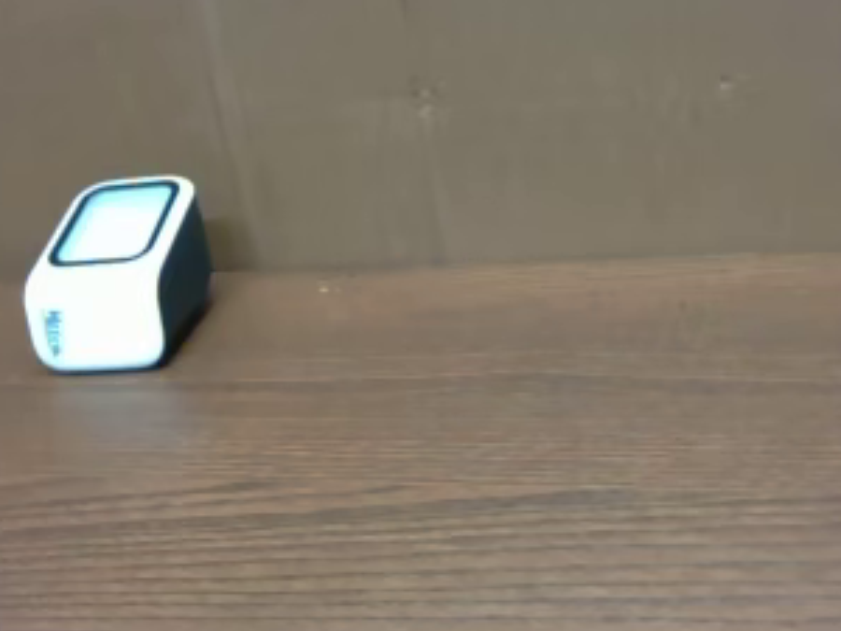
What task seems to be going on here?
No clear task is visible.

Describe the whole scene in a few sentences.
A white device with dark sides and a dark-rimmed, glowing pale blue window on its sloped top sits at the left on a brown wood-grain surface. Behind it is a plain grey-brown wall or panel with a few small marks. The rest of the surface is mostly empty.

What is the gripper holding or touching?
Nothing that can be seen; no gripper is in view.

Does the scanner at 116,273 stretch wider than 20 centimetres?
No.

